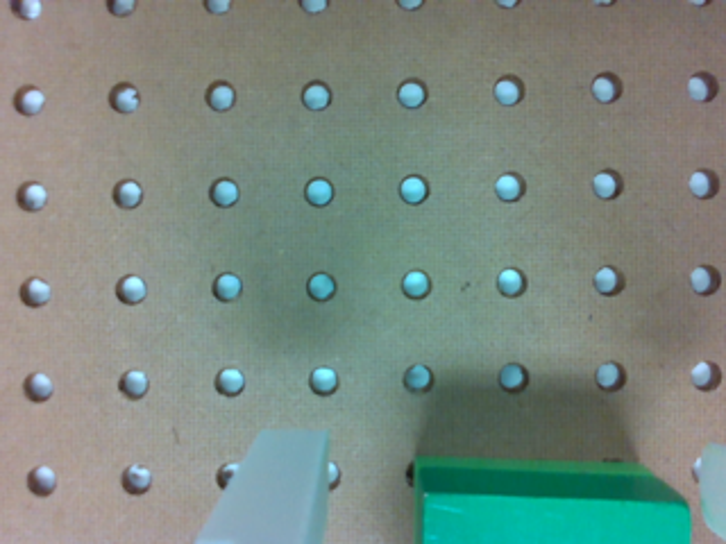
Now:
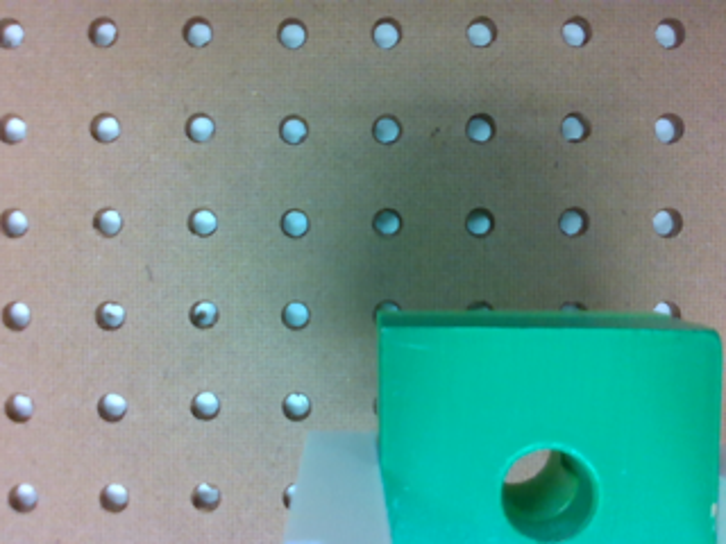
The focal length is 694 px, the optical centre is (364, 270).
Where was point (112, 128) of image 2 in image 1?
[138, 287]
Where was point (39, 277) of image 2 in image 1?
[64, 442]
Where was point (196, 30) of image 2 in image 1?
[221, 188]
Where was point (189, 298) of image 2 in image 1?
[216, 459]
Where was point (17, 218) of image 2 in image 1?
[41, 382]
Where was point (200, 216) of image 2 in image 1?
[227, 374]
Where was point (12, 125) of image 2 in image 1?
[35, 287]
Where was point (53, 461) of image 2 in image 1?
out of view
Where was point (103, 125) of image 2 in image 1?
[128, 285]
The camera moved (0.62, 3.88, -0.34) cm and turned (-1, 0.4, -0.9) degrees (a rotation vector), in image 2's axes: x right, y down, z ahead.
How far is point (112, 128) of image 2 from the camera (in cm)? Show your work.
Match in image 1: (138, 287)
Lens distortion: small
Without the rotation = (138, 287) rotated by (1, -0.4, 0.9) degrees = (133, 271)
Shift in y = 271 - 128 = 143 px
Pixels from centre = 271 - 270 = 1 px
Depth = (focal length * move down - pixels from centre * move ahead) / shift = (694 * 3.88 - 1 * (-0.34)) / 143 = (2692.72 - (-0.34)) / 143 = 2693.06 / 143 = 18.8 cm
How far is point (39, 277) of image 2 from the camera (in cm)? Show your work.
Match in image 1: (64, 442)
Lens distortion: small
Without the rotation = (64, 442) rotated by (1, -0.4, 0.9) degrees = (57, 425)
Shift in y = 425 - 277 = 148 px
Pixels from centre = 425 - 270 = 155 px
Depth = (focal length * move down - pixels from centre * move ahead) / shift = (694 * 3.88 - 155 * (-0.34)) / 148 = (2692.72 - (-52.7)) / 148 = 2745.42 / 148 = 18.6 cm
